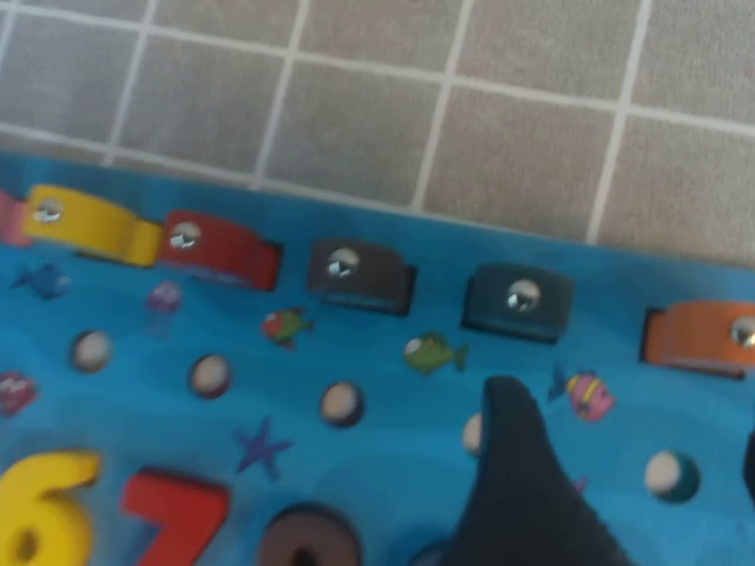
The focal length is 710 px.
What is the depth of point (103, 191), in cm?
21.1
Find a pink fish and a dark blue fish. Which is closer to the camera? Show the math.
Pink fish: at (591, 397), depth ≈ 18.0 cm
Dark blue fish: at (48, 282), depth ≈ 21.1 cm
Depths: 18.0 < 21.1
Closer: pink fish
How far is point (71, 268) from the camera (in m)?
0.210
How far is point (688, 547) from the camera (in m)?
0.172
